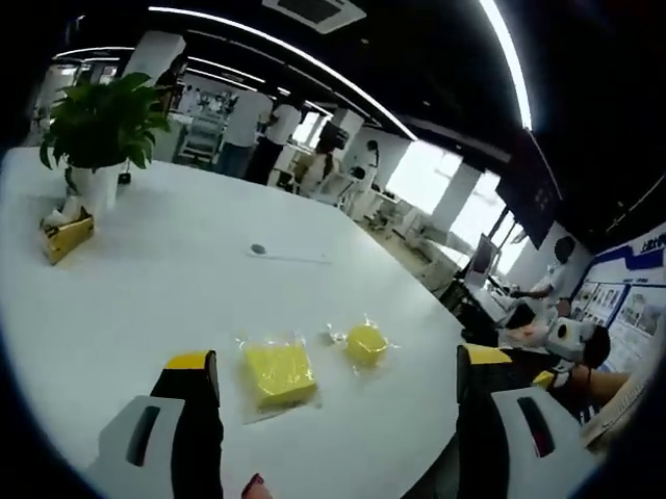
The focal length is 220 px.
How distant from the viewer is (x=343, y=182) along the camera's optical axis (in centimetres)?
249.1

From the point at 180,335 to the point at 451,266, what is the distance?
2345 mm

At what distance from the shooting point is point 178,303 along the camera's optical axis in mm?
282

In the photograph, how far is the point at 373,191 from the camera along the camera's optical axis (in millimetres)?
4366

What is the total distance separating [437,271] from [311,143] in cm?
559.9

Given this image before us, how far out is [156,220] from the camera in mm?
399

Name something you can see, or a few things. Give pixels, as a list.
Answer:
- potted plant (99, 130)

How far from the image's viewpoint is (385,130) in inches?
243.96

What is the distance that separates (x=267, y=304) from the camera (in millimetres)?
402

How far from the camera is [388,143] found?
19.782ft

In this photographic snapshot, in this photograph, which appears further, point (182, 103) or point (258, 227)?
point (182, 103)

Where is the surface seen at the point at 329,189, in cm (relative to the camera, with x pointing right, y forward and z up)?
(-9.8, 255.3, 71.5)

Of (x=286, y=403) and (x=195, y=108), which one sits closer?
(x=286, y=403)

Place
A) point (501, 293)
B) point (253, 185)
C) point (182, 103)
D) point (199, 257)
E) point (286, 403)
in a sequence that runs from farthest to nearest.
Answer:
point (182, 103)
point (501, 293)
point (253, 185)
point (199, 257)
point (286, 403)

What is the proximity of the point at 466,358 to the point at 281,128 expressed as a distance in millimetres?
2748

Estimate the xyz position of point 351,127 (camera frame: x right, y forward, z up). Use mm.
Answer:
(451, 6494, 4058)

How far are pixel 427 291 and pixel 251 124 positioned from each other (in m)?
2.55

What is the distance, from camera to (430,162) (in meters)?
5.08
